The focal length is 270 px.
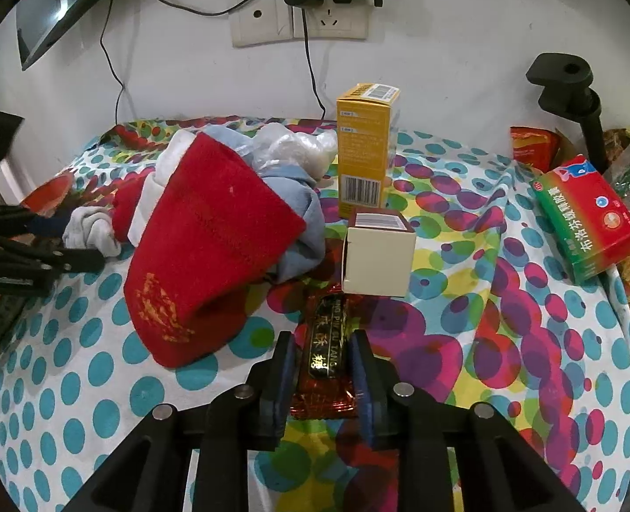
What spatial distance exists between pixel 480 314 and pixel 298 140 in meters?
0.169

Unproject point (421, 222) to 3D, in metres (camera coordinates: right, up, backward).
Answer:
(0.077, 0.025, -0.184)

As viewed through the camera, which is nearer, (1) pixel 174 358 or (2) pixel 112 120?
(1) pixel 174 358

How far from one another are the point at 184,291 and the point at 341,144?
0.115 m

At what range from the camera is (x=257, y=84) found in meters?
0.305

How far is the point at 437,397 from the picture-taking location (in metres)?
0.093

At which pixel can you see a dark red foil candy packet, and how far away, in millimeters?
(325, 349), 112 millimeters

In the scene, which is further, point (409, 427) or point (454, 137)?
point (454, 137)

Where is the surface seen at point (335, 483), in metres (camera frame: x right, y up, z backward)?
(0.008, -0.091, -0.080)

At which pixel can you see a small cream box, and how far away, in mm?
[377, 257], 105 mm

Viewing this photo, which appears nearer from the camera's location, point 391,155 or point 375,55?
point 391,155

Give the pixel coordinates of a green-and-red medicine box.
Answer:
(585, 218)

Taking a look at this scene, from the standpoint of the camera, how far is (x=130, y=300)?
0.346 ft

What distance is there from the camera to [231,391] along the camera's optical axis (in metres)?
0.075

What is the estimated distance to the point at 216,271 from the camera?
0.095 meters

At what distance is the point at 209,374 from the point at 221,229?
0.074m

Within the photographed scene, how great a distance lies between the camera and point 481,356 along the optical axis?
114 mm

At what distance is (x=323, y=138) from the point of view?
206mm

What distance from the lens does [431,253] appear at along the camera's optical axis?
0.164 meters

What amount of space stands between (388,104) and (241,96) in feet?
0.937
